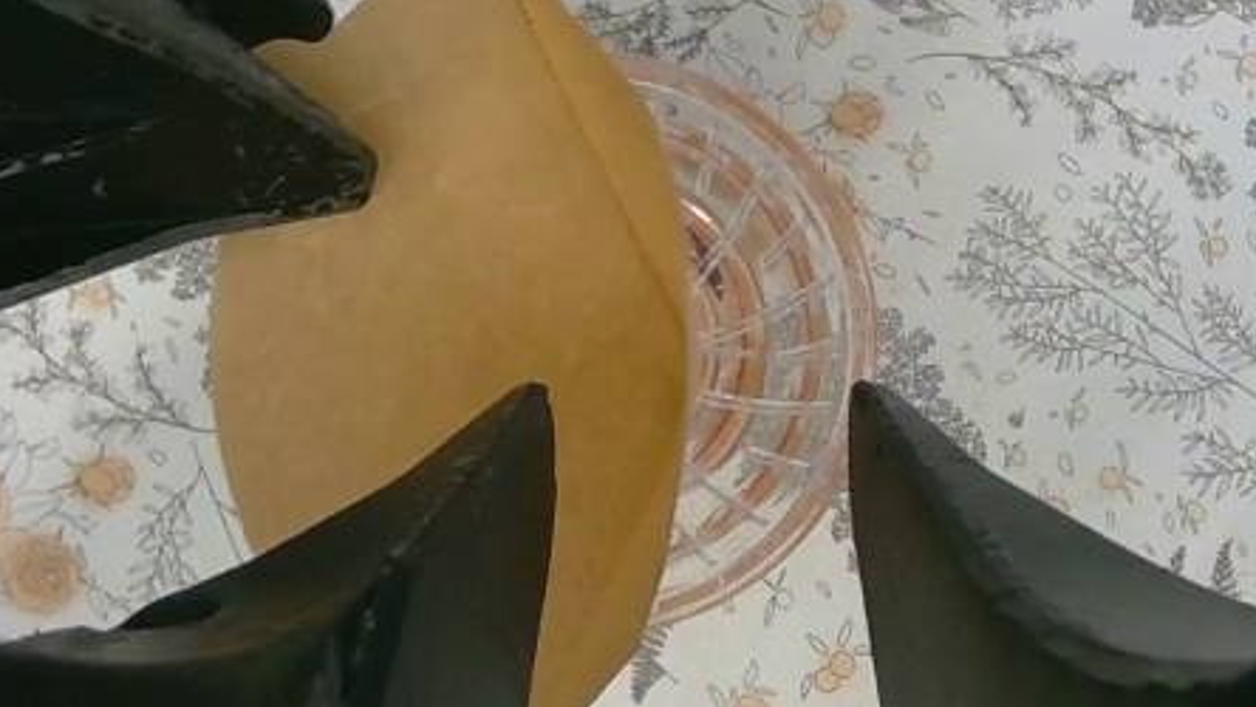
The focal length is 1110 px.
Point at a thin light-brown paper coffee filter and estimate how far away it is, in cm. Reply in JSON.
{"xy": [510, 255], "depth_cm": 18.2}
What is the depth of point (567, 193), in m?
0.181
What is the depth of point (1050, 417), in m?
0.410
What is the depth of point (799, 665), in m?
0.399
